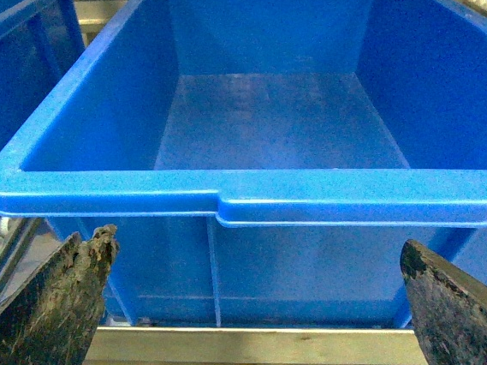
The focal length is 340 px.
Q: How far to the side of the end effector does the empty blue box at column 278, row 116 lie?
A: 68 millimeters right
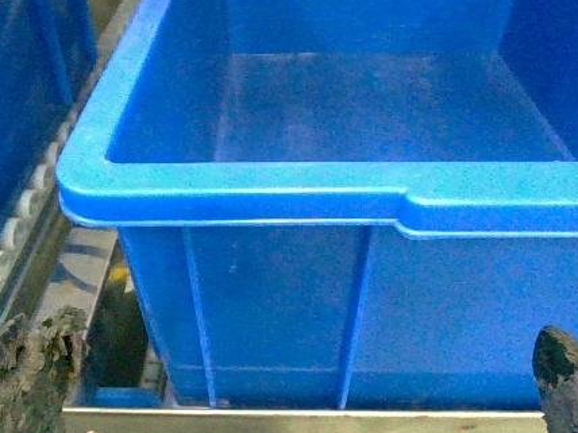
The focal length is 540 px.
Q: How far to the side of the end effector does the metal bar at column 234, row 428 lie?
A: 21 millimeters left
